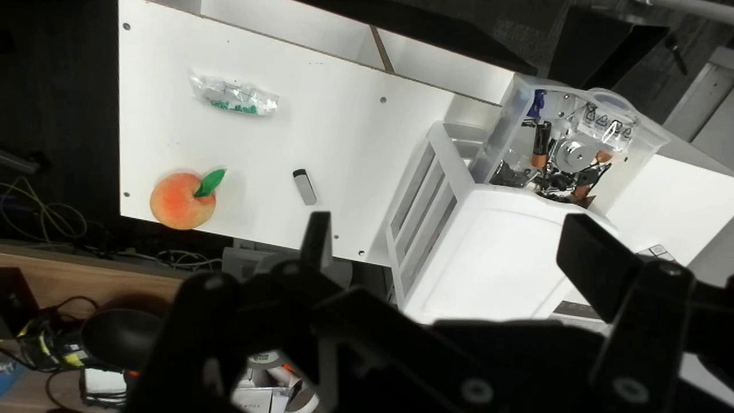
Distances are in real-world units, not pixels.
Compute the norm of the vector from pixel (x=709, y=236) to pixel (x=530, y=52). About 80.1 cm apart.
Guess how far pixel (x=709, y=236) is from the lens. Approximately 69.3 cm.
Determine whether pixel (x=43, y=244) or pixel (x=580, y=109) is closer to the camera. Pixel (x=580, y=109) is closest.
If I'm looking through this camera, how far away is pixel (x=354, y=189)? 59.4 cm from the camera.
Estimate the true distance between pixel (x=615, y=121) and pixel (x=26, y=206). Roughly 176.1 cm in a straight line.
